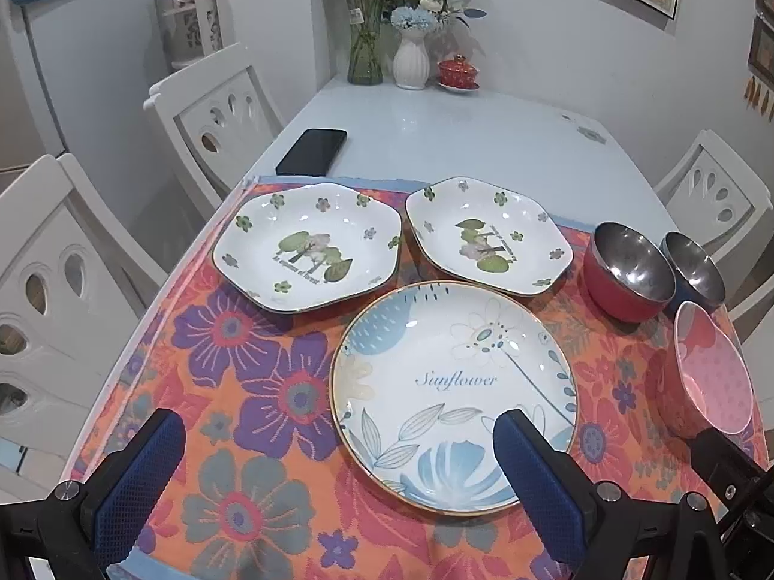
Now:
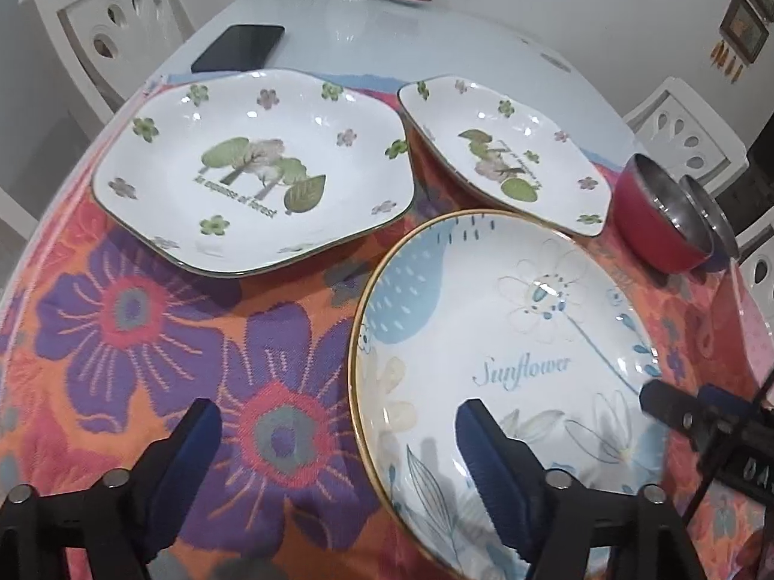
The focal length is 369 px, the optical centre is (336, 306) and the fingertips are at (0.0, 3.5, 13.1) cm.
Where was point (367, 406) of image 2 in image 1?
[340, 380]
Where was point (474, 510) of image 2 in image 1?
[400, 452]
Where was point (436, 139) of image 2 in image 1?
[433, 231]
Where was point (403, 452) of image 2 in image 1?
[360, 411]
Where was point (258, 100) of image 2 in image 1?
[317, 205]
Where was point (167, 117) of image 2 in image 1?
[257, 215]
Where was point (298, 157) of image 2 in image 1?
[337, 247]
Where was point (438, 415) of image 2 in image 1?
[388, 397]
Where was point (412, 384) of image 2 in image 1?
[374, 378]
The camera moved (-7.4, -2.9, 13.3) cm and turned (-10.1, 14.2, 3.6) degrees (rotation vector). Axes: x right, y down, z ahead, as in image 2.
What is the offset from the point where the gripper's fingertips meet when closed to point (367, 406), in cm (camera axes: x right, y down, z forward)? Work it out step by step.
Match in image 1: (340, 380)
Lens distortion: small
Corrected for the turn = (340, 380) rotated by (10.1, -14.2, -3.6) degrees = (250, 317)
Parallax in x = 250 - 367 = -117 px
Pixels from centre = 250 - 336 = -86 px
Depth = (focal length * move right - pixels from centre * move ahead) / parallax = (369 * (-7.4) - (-86) * 13.3) / (-117) = (-2730.6 - (-1143.8)) / (-117) = -1586.8 / (-117) = 13.6 cm
Right of the camera = (x - centre x) * depth / focal length = (367 - 336) * 13.6 / 369 = 1.1 cm
Down from the camera = (y - centre y) * depth / focal length = (406 - 306) * 13.6 / 369 = 3.7 cm
From the fingertips = (right, down, depth) - fingertips = (1.1, 3.7, 13.6) - (0.0, 3.5, 13.1) = (1.1, 0.2, 0.5) cm
Between the fingers? yes
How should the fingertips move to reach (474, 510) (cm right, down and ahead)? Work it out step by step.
Match in image 1: (400, 452)
Lens distortion: too large to triangulate
Depth ~ 13.4 cm
Right of the camera ~ 6.0 cm
Down from the camera ~ 8.8 cm
From the fingertips = (right, down, depth) - fingertips = (6.0, 8.8, 13.4) - (0.0, 3.5, 13.1) = (6.0, 5.3, 0.3) cm
Between the fingers? no
